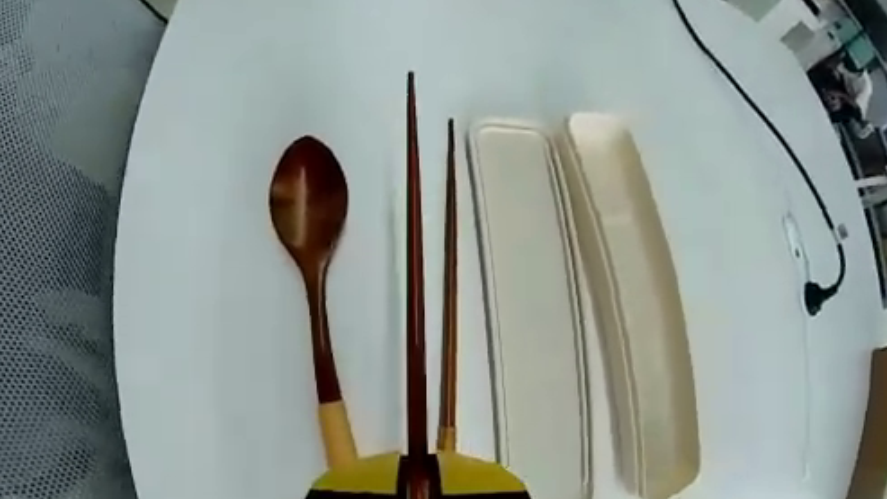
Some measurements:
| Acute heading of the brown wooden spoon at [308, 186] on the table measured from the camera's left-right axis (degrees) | 83 deg |
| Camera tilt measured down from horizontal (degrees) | 69 deg |
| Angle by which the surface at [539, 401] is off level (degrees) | 0 deg |
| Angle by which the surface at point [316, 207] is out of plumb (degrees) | 70 deg |
